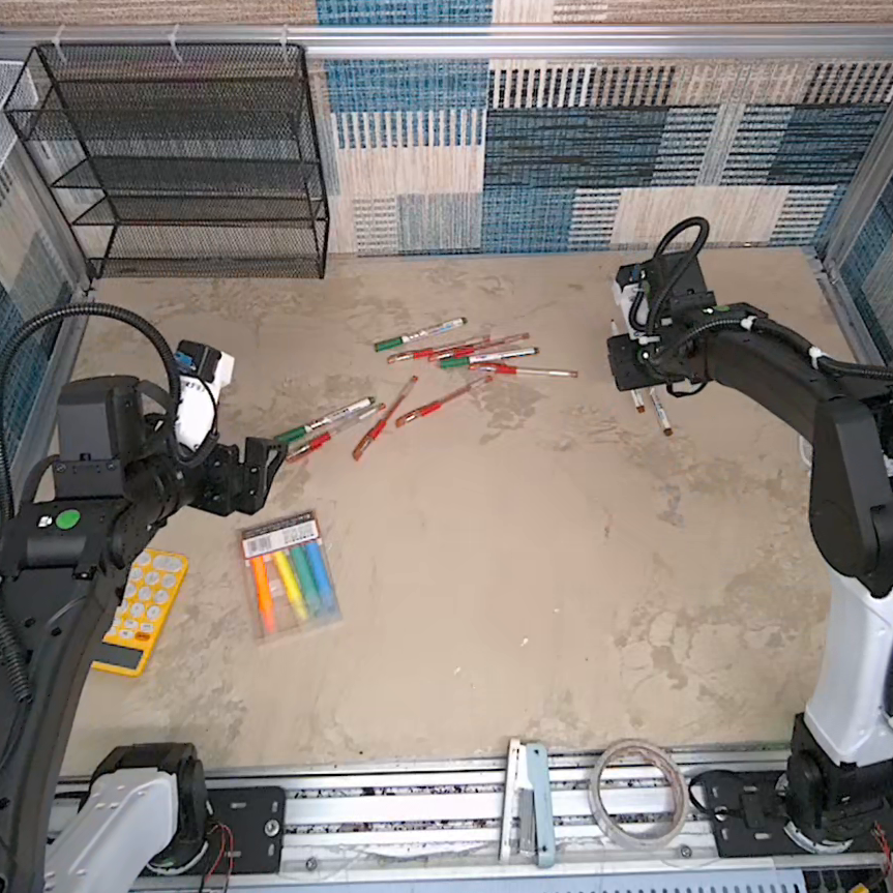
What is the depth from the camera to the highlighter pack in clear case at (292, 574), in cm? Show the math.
Edges: (249, 582), (336, 567)
Actual size ≈ 9.8 cm
Size in pixels = sqrt((336 - 249)^2 + (582 - 567)^2) = 88 px
Focal length ≈ 790 px
Distance from the camera = focal length * actual size / size in pixels = 790 * 9.8 / 88 = 88.0 cm
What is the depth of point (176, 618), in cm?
88.0
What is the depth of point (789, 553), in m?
0.923
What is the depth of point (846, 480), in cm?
54.5
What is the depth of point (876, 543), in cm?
54.0
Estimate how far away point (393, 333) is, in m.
1.137
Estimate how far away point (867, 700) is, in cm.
61.2
